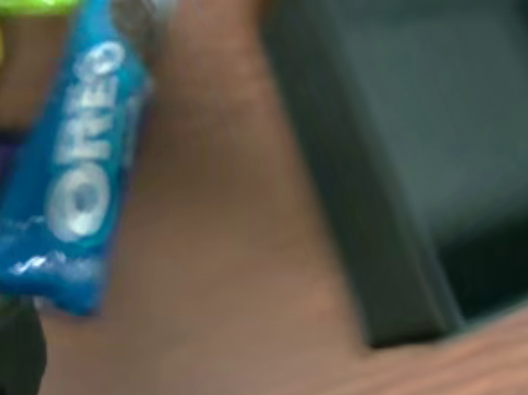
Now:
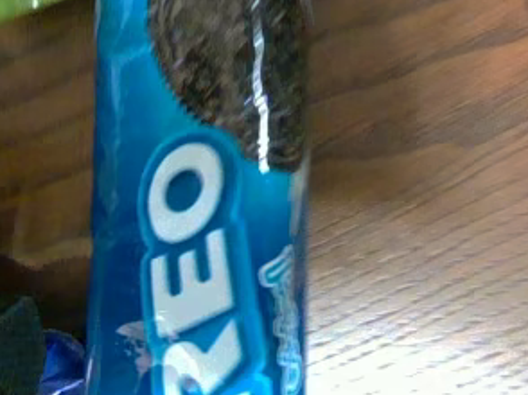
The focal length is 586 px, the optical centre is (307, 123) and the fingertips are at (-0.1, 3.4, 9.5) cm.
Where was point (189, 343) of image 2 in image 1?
[92, 113]
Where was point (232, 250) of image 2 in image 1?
[119, 85]
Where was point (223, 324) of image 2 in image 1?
[108, 112]
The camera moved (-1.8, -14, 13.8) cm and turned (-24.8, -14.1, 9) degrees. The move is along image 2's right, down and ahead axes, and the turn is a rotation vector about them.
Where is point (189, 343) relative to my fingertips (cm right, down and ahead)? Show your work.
In image 1: (92, 113)
Lens distortion: small
Corrected for the turn = (92, 113) rotated by (24.8, 14.1, -9) degrees = (214, -126)
Parallax in y = -126 - 343 = -469 px
Pixels from centre = -126 - 123 = -249 px
Depth = (focal length · move down - pixels from centre · move ahead) / parallax = (586 · (-14) - (-249) · 13.8) / (-469) = (-8204 - (-3436.2)) / (-469) = -4767.8 / (-469) = 10.2 cm
Right of the camera = (x - centre x) · depth / focal length = (189 - 307) · 10.2 / 586 = -2.1 cm
Down from the camera = (y - centre y) · depth / focal length = (343 - 123) · 10.2 / 586 = 3.8 cm
Offset = (right, down, depth) - fingertips = (-2.1, 3.8, 10.2) - (-0.1, 3.4, 9.5) = (-2.0, 0.4, 0.7) cm
Between the fingers? yes
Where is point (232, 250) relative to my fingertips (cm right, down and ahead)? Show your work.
In image 1: (119, 85)
Lens distortion: small
Corrected for the turn = (119, 85) rotated by (24.8, 14.1, -9) degrees = (233, -163)
Parallax in y = -163 - 250 = -413 px
Pixels from centre = -163 - 123 = -286 px
Depth = (focal length · move down - pixels from centre · move ahead) / parallax = (586 · (-14) - (-286) · 13.8) / (-413) = (-8204 - (-3946.8)) / (-413) = -4257.2 / (-413) = 10.3 cm
Right of the camera = (x - centre x) · depth / focal length = (232 - 307) · 10.3 / 586 = -1.3 cm
Down from the camera = (y - centre y) · depth / focal length = (250 - 123) · 10.3 / 586 = 2.2 cm
Offset = (right, down, depth) - fingertips = (-1.3, 2.2, 10.3) - (-0.1, 3.4, 9.5) = (-1.2, -1.2, 0.8) cm
Between the fingers? maybe
